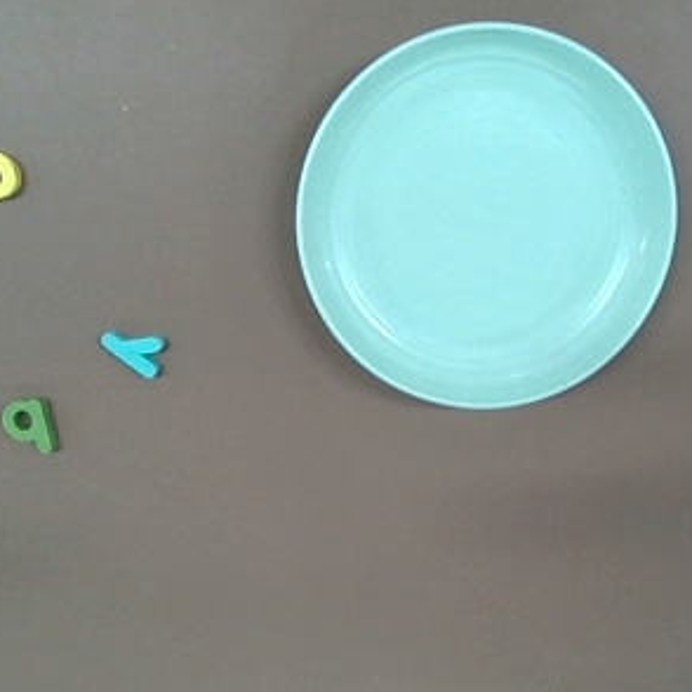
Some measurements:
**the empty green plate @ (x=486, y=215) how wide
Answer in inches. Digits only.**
7.8

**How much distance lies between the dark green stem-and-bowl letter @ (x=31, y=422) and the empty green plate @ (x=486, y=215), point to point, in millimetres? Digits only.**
282

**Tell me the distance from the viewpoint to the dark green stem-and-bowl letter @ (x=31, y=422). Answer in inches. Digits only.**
20.5

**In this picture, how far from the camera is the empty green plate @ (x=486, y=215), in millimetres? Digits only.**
493

